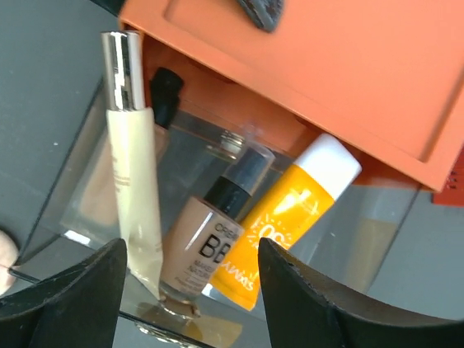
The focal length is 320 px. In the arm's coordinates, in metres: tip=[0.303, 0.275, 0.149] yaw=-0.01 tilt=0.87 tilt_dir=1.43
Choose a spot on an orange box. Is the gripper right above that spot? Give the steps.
Orange box: pixel (369, 70)
Spot straight below the gripper: (185, 237)
Error right in the picture ≈ 0.078 m
Error up in the picture ≈ 0.080 m
Picture right, in the arm's axes = (cos(yaw), sin(yaw)) = (cos(-0.01), sin(-0.01)) = (1.000, -0.010)
Picture up, in the arm's axes = (-sin(yaw), cos(yaw)) = (0.010, 1.000)
Move = error right · picture right + error up · picture up = 0.078 · (1.000, -0.010) + 0.080 · (0.010, 1.000) = (0.079, 0.079) m
New position = tip + move = (0.303, 0.275) + (0.079, 0.079) = (0.382, 0.354) m
Distance to move = √(0.079² + 0.079²) = 0.112 m
Lined up (within 0.02 m)? 0.112 ≥ 0.02, so no
